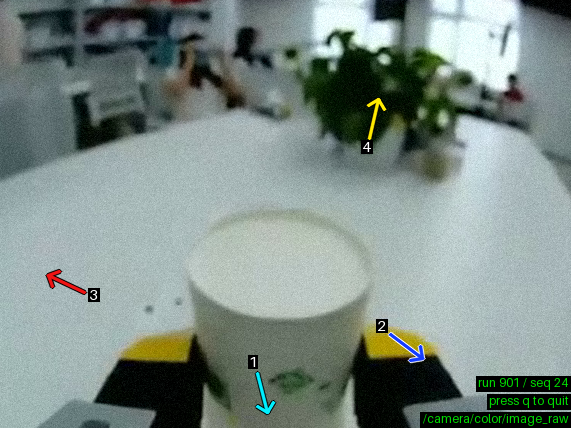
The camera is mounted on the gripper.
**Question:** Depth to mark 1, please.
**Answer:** Approx. 8.3 centimetres.

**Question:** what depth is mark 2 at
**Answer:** Approx. 8.2 centimetres.

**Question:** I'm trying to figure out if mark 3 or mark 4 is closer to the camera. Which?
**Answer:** Mark 3.

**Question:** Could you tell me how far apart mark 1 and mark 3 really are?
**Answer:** Approx. 38.4 centimetres.

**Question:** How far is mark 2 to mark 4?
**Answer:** Approx. 58.7 centimetres.

